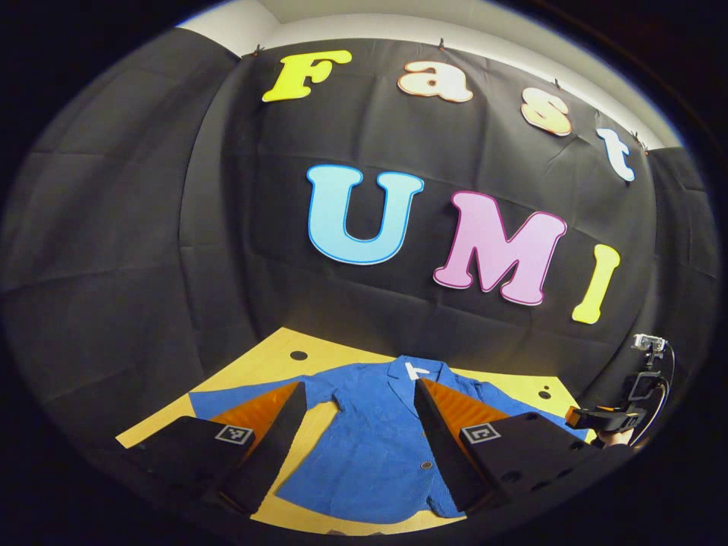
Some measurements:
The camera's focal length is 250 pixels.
Between the wooden table at (x=252, y=371) and the blue buttoned jacket at (x=374, y=440), which is at greater depth?
=> wooden table
Between the spot at (x=412, y=328) and the spot at (x=250, y=327), which is at greater depth?
=> spot at (x=250, y=327)
Between the spot at (x=374, y=226) and the spot at (x=225, y=268), which is at greater depth?
=> spot at (x=225, y=268)
Please tell me the depth of the spot at (x=447, y=359) as seen from the camera. In inches, please. Digits only.
=> 29.3
Distance, the wooden table at (x=252, y=371) to the blue buttoned jacket at (x=374, y=440)? In inches, please. Digits only.
=> 14.5
distance camera the spot at (x=306, y=177)
In inches, please. Digits only.
=> 25.9
